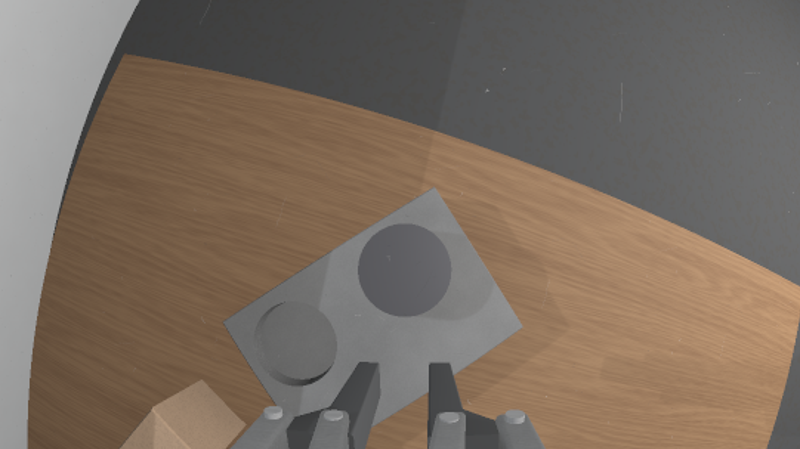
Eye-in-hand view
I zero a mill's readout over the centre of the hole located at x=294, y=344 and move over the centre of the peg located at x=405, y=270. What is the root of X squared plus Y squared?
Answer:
63 millimeters
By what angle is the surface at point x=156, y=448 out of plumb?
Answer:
90 deg
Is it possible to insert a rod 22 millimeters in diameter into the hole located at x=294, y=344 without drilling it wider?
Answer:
yes
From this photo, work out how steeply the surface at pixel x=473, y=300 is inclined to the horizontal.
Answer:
0 deg
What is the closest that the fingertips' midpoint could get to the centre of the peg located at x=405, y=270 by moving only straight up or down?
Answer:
38 millimeters
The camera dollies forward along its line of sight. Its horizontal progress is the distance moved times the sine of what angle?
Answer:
8 deg
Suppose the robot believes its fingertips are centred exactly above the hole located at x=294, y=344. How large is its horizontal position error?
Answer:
49 millimeters
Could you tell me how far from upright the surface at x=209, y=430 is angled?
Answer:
0 deg
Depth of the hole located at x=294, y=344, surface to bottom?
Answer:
15 millimeters
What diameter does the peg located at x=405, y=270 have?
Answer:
42 millimeters
